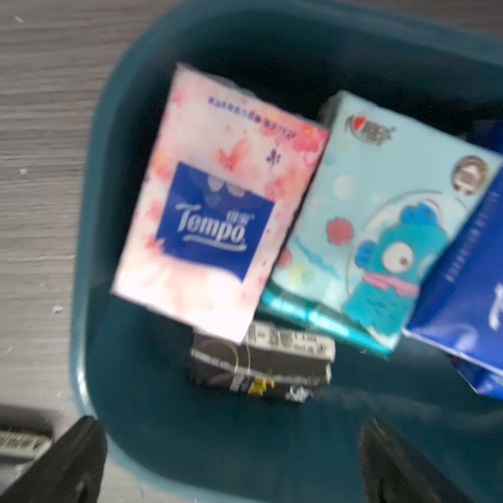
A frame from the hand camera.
How far is the pink pack at pixel (218, 204) from the fingertips, broken down into sideways, up-down and forward-back? left: 0.9cm, up: 5.3cm and forward: 3.4cm
